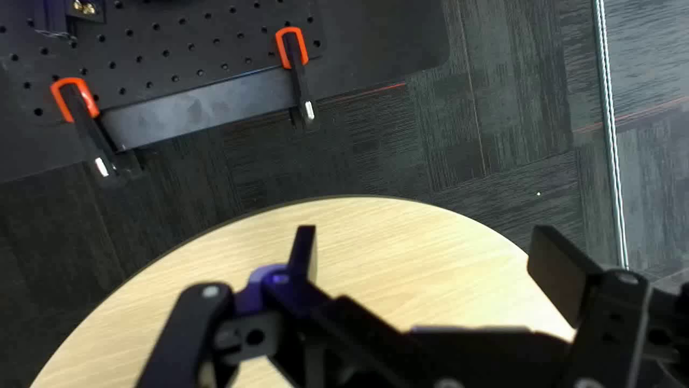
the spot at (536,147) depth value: 5.0 ft.
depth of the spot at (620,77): 5.2 ft.
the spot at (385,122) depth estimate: 4.5 ft.
